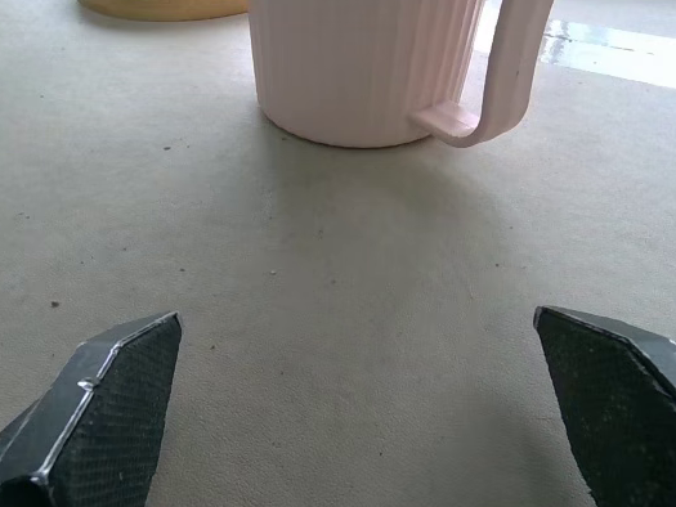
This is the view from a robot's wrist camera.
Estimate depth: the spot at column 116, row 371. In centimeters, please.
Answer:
Approximately 7.0 cm.
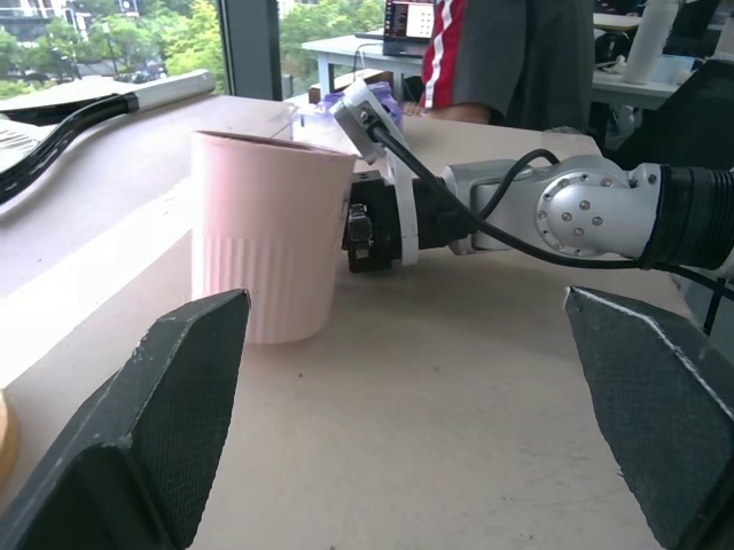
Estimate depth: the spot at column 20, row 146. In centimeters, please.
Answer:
Approximately 43.1 cm.
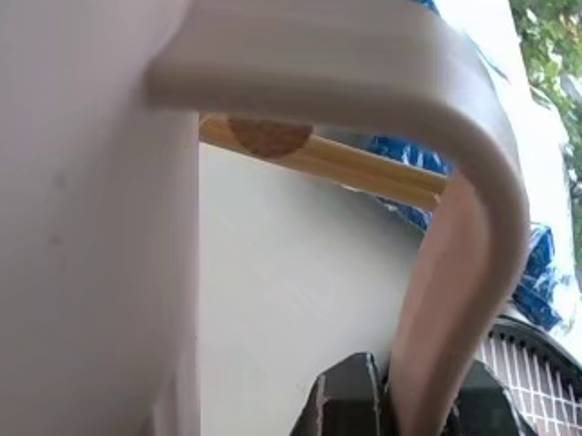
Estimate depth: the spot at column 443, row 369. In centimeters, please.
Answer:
Approximately 6.4 cm.
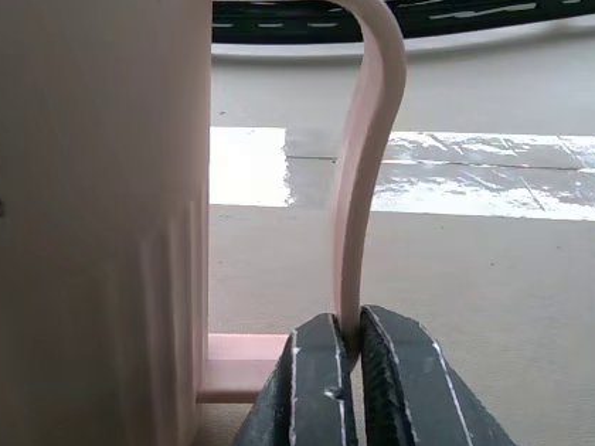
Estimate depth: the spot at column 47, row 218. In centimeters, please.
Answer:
Approximately 6.5 cm.
